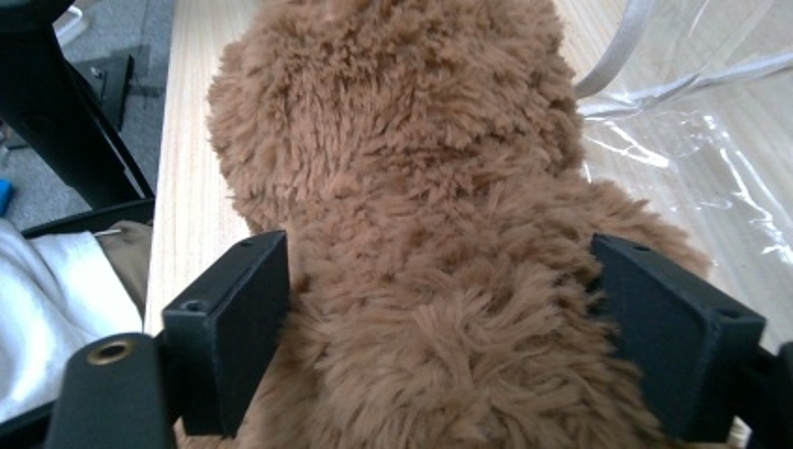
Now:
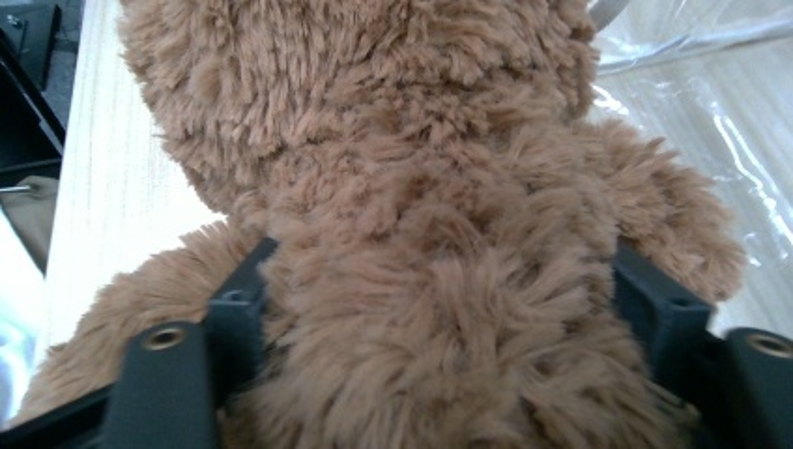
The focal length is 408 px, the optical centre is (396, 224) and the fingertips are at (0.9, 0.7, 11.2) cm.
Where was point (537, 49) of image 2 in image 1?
[520, 119]
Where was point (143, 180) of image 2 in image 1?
[215, 232]
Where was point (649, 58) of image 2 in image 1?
[661, 100]
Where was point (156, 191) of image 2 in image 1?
[225, 242]
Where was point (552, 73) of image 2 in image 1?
[536, 136]
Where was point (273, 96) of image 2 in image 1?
[314, 164]
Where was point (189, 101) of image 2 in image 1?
[254, 171]
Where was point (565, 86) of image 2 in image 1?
[549, 146]
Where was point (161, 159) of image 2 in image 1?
[231, 215]
